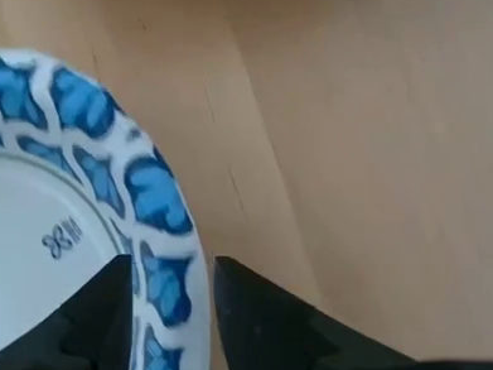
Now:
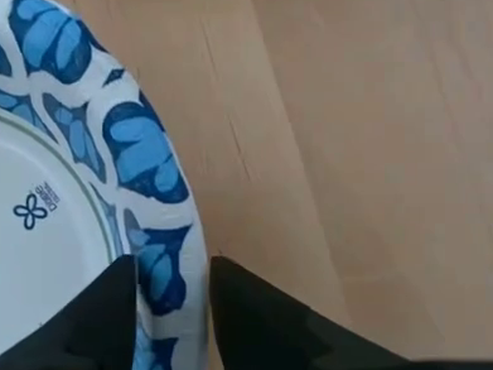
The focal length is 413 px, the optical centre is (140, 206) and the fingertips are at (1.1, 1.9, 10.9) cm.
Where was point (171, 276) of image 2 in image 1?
[179, 295]
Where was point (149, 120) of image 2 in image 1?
[161, 169]
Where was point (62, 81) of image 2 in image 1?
[90, 137]
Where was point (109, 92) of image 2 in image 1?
[128, 147]
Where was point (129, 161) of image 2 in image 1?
[144, 201]
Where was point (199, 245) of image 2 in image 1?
[202, 270]
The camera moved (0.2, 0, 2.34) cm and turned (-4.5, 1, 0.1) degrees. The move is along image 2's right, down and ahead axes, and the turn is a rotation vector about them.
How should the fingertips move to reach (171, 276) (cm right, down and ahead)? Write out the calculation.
Same point in image 1: (179, 295)
Lens distortion: small, but there's too little parallax to triangulate reliably
Depth by eye ≈ 9.4 cm
Right of the camera = (x - centre x) × depth / focal length = (171 - 140) × 9.4 / 413 = 0.7 cm
Down from the camera = (y - centre y) × depth / focal length = (276 - 206) × 9.4 / 413 = 1.6 cm
Offset = (right, down, depth) - fingertips = (0.7, 1.6, 9.4) - (1.1, 1.9, 10.9) = (-0.4, -0.3, -1.5) cm
Would closing now pinch that exact spot? yes
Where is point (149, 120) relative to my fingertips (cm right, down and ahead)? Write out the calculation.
Same point in image 1: (161, 169)
Lens distortion: small
Corrected for the turn = (161, 169) rotated by (4.5, -1, -0.1) degrees = (154, 136)
Disparity in y = 136 - 120 = 16 px
Pixels from centre = 136 - 206 = -70 px
Depth = (focal length × move down - pixels from centre × move ahead) / disparity = (413 × 0 - (-70) × 2.34) / 16 = (0 - (-163.8)) / 16 = 163.8 / 16 = 10.2 cm
Right of the camera = (x - centre x) × depth / focal length = (149 - 140) × 10.2 / 413 = 0.2 cm
Down from the camera = (y - centre y) × depth / focal length = (120 - 206) × 10.2 / 413 = -2.1 cm
Offset = (right, down, depth) - fingertips = (0.2, -2.1, 10.2) - (1.1, 1.9, 10.9) = (-0.9, -4.0, -0.7) cm
Would closing now pinch that exact spot? no
